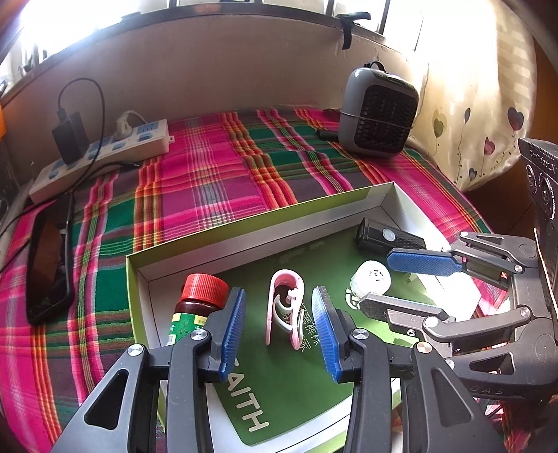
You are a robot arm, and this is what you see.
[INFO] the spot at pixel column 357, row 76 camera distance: 8.5in.
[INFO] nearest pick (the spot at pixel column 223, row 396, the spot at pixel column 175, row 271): The spot at pixel column 223, row 396.
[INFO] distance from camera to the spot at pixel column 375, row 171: 10.4in.
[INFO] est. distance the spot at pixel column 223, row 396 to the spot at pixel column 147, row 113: 15.6in.
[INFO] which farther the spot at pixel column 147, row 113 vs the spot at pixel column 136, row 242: The spot at pixel column 147, row 113.
